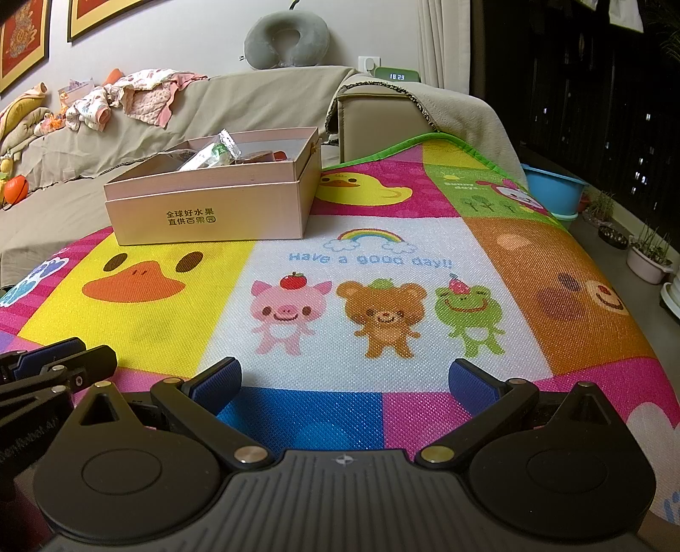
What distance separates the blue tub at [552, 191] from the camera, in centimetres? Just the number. 92.5
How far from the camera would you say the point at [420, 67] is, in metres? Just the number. 0.825
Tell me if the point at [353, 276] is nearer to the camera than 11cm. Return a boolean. false
